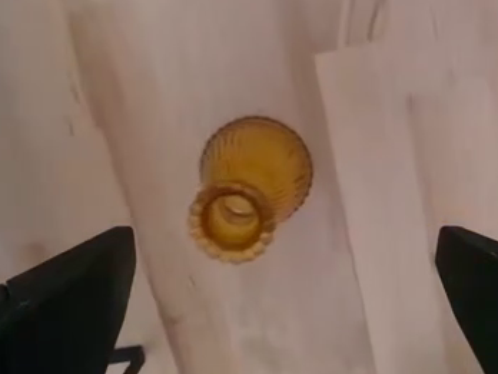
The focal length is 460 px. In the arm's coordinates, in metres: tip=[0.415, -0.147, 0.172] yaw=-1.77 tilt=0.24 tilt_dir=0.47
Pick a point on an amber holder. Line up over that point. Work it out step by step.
Amber holder: pixel (245, 188)
Spot straight below the gripper: (310, 156)
Offset right in the image ≈ -0.026 m
Offset up in the image ≈ -0.004 m
Image right, in the arm's axes = (cos(yaw), sin(yaw)) = (cos(-1.77), sin(-1.77)) = (-0.198, -0.980)
Image up, in the arm's axes = (-sin(yaw), cos(yaw)) = (0.980, -0.198)
Move = offset right · image right + offset up · image up = -0.026 · (-0.198, -0.980) + (-0.004) · (0.980, -0.198) = (0.001, 0.026) m
Target = tip + move = (0.415, -0.147) + (0.001, 0.026) = (0.416, -0.121) m
Length of the move = √(0.001² + 0.026²) = 0.026 m
Already lined up (within 0.02 m)? 0.026 ≥ 0.02, so no
